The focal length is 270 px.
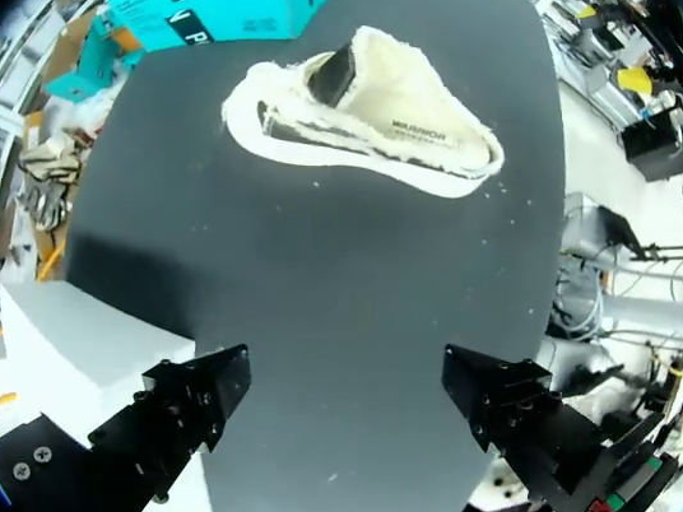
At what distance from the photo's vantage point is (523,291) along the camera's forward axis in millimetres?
243

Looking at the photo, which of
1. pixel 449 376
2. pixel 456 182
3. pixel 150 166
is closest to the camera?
pixel 449 376

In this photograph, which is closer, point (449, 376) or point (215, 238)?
point (449, 376)

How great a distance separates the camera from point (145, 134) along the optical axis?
0.840 feet

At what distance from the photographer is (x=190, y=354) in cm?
23.5

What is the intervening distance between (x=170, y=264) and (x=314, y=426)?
0.753ft

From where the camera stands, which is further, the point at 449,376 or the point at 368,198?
the point at 368,198

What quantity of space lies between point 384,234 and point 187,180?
0.713 feet

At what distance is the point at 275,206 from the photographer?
250 millimetres

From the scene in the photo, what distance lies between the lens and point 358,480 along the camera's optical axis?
235 millimetres

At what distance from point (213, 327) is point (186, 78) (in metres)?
0.322

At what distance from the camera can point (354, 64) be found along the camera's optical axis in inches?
4.95

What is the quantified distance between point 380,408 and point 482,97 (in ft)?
1.223

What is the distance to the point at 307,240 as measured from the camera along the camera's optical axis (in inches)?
9.76

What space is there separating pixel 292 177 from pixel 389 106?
4.47 inches

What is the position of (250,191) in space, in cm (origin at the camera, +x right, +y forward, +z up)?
(-9.0, 25.1, 6.4)

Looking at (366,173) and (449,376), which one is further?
(366,173)

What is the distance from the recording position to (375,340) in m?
0.243

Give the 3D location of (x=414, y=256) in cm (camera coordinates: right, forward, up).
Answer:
(6.8, 24.6, -0.1)

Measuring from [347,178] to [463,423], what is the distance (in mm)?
293

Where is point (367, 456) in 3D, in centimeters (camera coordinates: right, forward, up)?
(2.7, 23.7, -22.2)

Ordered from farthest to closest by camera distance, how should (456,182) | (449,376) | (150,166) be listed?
(150,166) > (456,182) > (449,376)

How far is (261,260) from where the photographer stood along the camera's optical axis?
0.813ft
